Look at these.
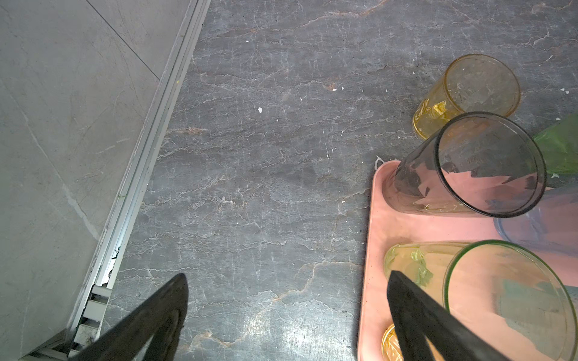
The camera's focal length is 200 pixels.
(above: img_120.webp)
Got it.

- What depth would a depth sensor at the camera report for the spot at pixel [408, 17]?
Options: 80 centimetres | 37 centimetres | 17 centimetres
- 37 centimetres
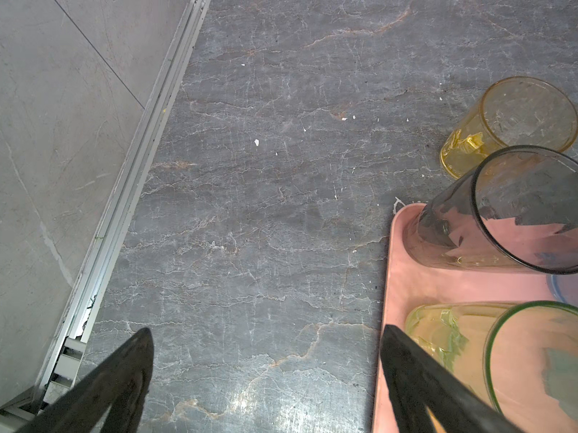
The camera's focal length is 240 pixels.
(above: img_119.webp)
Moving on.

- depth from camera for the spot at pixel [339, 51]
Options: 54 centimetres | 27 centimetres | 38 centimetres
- 38 centimetres
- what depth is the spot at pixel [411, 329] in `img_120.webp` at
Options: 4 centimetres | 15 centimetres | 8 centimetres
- 8 centimetres
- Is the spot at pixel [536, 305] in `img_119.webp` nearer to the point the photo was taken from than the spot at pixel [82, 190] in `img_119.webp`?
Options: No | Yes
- Yes
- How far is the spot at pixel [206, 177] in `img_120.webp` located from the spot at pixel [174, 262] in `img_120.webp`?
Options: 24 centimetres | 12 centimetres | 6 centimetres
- 12 centimetres
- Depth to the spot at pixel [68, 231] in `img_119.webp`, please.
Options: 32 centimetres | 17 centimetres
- 32 centimetres
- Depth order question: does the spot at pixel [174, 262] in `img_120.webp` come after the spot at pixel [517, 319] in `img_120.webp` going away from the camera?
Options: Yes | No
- Yes
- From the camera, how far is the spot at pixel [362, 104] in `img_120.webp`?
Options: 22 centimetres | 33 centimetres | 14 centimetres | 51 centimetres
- 33 centimetres
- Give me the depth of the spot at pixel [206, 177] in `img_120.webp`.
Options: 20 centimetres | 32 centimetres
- 32 centimetres
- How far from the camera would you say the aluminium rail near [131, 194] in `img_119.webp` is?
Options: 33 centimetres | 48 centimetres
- 33 centimetres
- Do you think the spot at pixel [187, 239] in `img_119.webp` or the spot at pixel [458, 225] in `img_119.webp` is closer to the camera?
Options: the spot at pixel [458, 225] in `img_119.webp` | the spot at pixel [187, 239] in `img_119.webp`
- the spot at pixel [458, 225] in `img_119.webp`
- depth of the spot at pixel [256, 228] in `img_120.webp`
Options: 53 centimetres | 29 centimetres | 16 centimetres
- 29 centimetres
